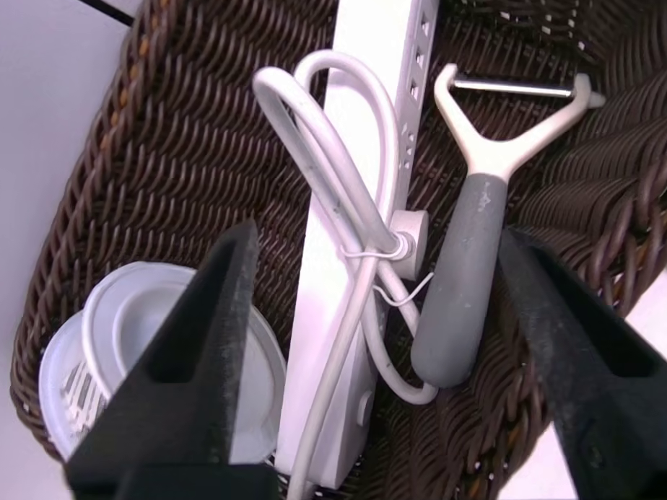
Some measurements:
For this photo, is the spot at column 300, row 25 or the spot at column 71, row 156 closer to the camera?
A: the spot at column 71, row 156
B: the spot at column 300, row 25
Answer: A: the spot at column 71, row 156
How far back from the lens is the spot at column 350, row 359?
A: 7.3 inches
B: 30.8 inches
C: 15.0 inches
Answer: A: 7.3 inches
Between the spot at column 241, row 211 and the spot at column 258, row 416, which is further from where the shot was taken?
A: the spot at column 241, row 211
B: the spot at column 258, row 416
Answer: A: the spot at column 241, row 211
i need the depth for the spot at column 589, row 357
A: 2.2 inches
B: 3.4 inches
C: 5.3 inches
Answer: B: 3.4 inches
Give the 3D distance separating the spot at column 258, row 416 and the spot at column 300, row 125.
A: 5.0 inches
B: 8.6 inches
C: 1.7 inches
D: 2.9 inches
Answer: A: 5.0 inches
